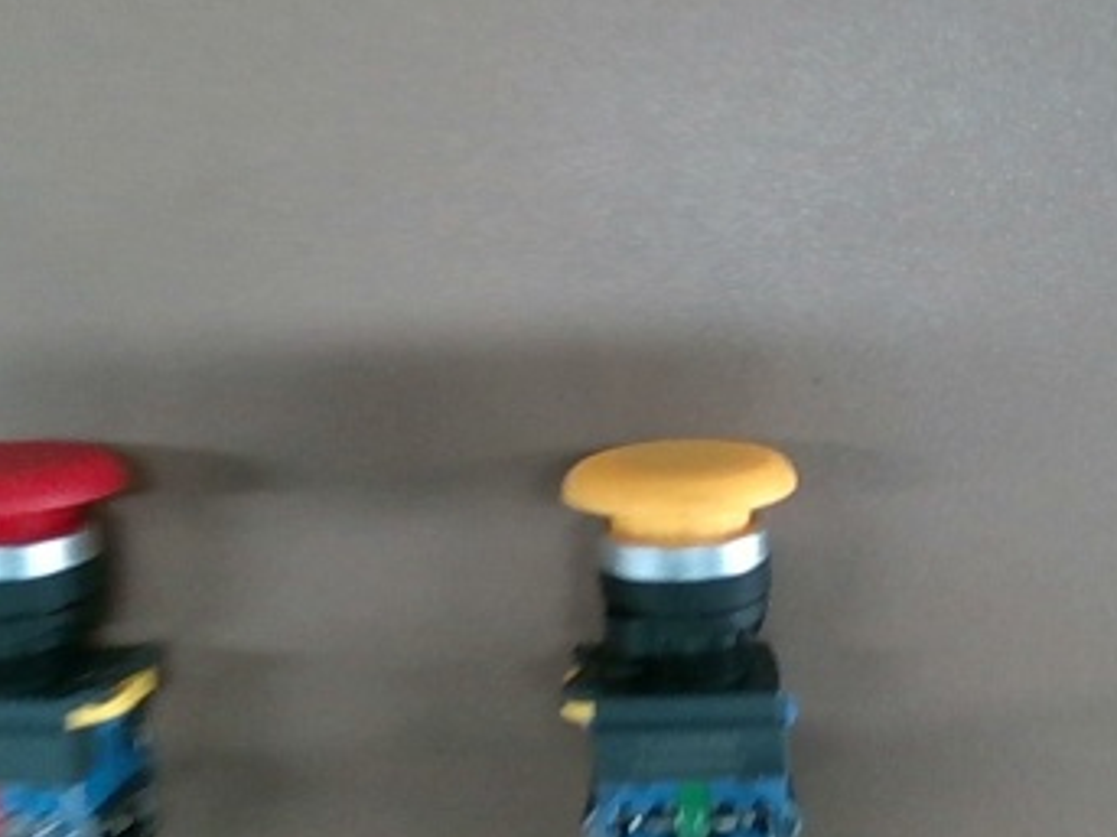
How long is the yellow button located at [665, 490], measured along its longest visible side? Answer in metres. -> Around 0.039 metres, longest side.
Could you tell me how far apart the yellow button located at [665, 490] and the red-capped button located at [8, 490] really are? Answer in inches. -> Around 4.2 inches.
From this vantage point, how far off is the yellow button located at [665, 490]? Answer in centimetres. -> The depth is 21.3 centimetres.
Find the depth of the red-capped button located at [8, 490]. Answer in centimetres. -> That's 20.4 centimetres.
